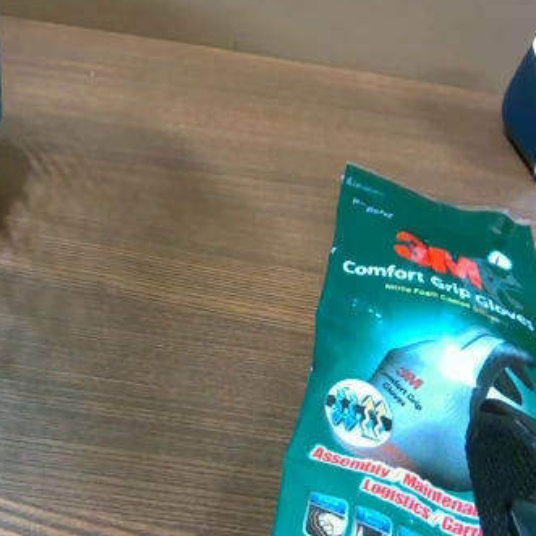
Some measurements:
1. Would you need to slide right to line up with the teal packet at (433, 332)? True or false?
true
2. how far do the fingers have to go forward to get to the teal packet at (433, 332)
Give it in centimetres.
15.8
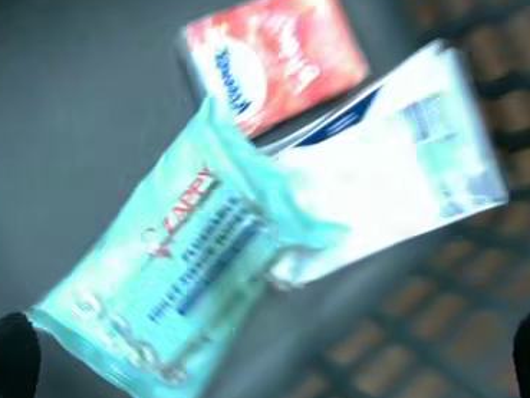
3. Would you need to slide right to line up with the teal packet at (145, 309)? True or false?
false
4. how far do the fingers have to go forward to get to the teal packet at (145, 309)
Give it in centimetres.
6.9
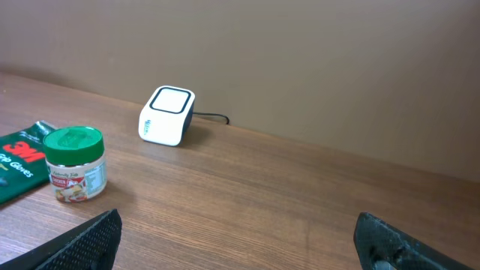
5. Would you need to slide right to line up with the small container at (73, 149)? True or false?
false
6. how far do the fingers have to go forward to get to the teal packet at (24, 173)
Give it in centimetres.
20.6
